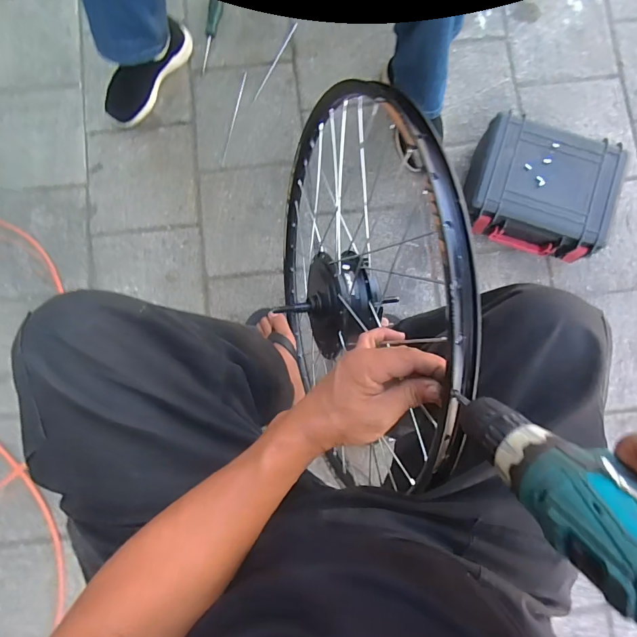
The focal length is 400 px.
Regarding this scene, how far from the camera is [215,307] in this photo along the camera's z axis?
0.834m

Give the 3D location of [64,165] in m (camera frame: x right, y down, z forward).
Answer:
(-0.583, -0.351, 0.916)

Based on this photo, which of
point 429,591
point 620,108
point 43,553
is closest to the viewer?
point 429,591

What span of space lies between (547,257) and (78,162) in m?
1.070

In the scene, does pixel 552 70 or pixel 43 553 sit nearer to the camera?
pixel 43 553

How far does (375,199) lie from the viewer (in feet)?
2.804

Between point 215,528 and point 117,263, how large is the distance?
0.698 metres

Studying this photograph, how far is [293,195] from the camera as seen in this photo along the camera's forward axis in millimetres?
728

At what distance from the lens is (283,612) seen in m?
0.253

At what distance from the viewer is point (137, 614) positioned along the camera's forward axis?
275 millimetres

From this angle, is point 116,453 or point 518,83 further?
point 518,83

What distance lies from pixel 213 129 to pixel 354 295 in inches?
25.16

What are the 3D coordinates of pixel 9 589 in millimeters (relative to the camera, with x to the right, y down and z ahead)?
(-578, 508, 745)

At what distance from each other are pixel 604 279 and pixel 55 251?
1.165 metres

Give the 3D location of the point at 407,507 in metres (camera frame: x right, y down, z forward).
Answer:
(0.087, 0.185, 0.391)

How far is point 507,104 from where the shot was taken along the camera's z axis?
3.070 feet

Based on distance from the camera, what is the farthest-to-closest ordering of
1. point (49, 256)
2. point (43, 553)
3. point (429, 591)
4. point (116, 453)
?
point (49, 256) > point (43, 553) > point (116, 453) > point (429, 591)

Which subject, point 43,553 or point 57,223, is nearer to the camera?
point 43,553

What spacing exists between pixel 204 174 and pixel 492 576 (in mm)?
874

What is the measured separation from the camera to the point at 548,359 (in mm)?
371

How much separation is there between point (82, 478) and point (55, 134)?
910 millimetres

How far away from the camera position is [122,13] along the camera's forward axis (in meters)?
0.792

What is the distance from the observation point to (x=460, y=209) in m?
0.325
